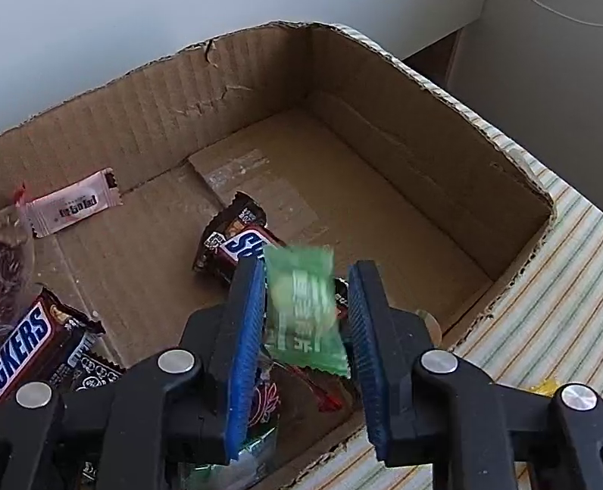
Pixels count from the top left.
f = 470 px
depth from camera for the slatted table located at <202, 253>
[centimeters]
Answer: No slatted table visible
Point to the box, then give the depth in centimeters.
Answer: <450, 122>, 19.2 cm
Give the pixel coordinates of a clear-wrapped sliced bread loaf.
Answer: Can't see any clear-wrapped sliced bread loaf
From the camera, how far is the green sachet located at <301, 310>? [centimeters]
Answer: 11.8
